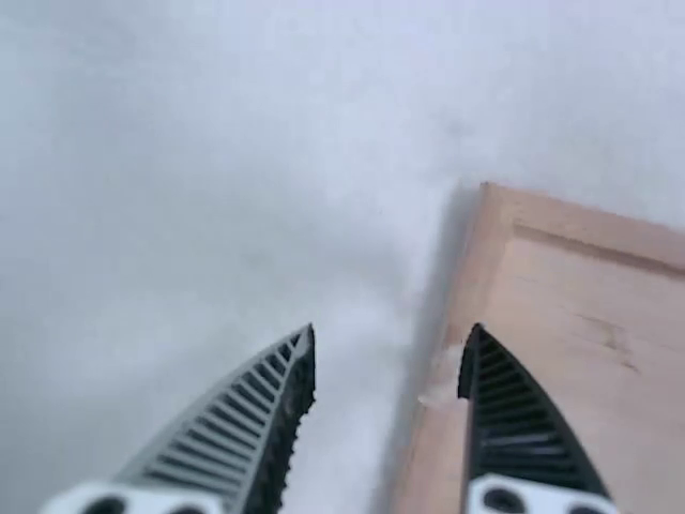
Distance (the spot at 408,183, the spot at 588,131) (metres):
0.05
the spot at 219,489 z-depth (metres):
0.08
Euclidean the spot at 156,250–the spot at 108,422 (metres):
0.06
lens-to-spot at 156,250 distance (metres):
0.15
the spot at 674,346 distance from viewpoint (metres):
0.14
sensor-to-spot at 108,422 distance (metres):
0.15
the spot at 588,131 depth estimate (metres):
0.14
